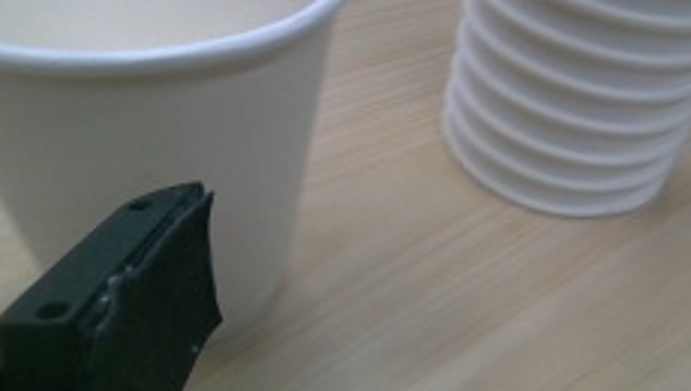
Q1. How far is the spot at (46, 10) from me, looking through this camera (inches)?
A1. I'd estimate 6.2 in.

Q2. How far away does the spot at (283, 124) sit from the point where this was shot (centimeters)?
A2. 13.0 cm or so.

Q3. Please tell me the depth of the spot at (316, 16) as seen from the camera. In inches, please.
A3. I'd estimate 4.5 in.

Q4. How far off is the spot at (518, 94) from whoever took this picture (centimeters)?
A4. Estimated at 20.0 cm.

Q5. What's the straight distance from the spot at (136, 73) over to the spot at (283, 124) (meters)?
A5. Somewhere around 0.035 m.

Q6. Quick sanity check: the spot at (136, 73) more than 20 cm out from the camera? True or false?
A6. False.

